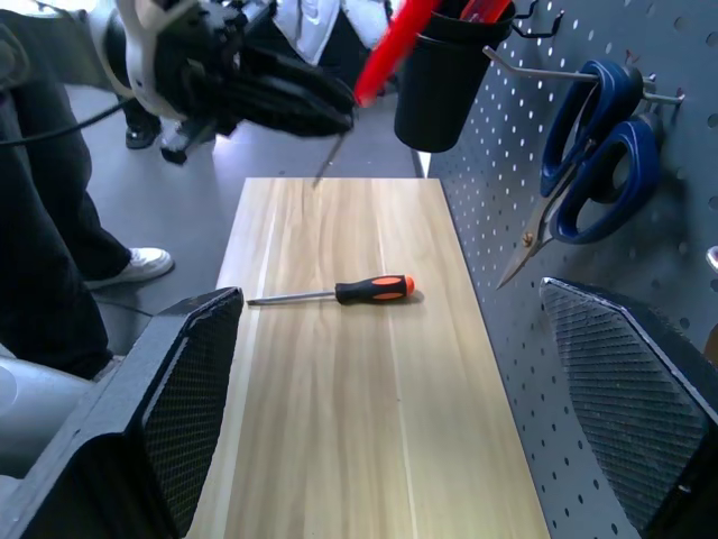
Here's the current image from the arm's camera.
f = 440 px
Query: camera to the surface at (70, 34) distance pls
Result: About 29 cm
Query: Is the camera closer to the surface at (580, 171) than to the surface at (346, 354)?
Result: Yes
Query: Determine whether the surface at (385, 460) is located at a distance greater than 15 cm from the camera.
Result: Yes
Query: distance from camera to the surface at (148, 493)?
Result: About 6 cm
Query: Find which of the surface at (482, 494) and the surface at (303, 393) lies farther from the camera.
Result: The surface at (303, 393)
